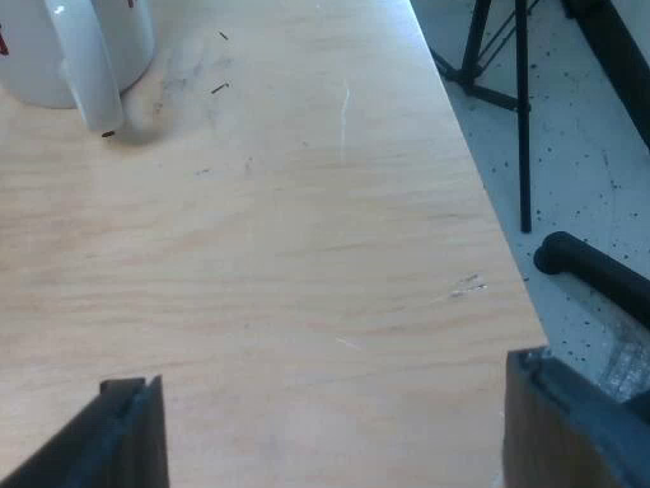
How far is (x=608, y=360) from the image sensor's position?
3.799 feet

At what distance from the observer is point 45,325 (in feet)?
1.036

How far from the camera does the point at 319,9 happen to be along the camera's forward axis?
426 millimetres

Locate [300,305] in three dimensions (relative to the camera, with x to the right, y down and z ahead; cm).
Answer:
(-1.0, 2.6, 32.3)

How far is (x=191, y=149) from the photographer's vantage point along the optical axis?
1.213 feet

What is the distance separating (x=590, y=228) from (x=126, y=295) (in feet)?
3.576

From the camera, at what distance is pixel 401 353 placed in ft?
1.021

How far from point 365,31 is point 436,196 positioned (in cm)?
11.4

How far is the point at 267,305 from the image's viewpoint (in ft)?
1.059

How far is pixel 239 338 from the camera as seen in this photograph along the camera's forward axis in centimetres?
31.4

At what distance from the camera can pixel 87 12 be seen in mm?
306

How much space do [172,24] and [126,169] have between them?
0.100 metres

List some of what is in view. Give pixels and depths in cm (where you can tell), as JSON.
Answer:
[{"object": "white mug", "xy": [38, 15], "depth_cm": 33.2}, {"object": "black tripod", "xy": [508, 55]}, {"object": "wooden table", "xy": [280, 257], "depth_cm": 33.6}]

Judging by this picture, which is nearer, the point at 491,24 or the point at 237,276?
the point at 237,276

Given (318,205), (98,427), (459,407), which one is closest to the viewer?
(98,427)

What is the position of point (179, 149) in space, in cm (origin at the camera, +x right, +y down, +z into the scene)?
(-6.9, -4.5, 37.0)

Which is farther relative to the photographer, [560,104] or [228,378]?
[560,104]

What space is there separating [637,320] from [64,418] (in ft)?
3.445
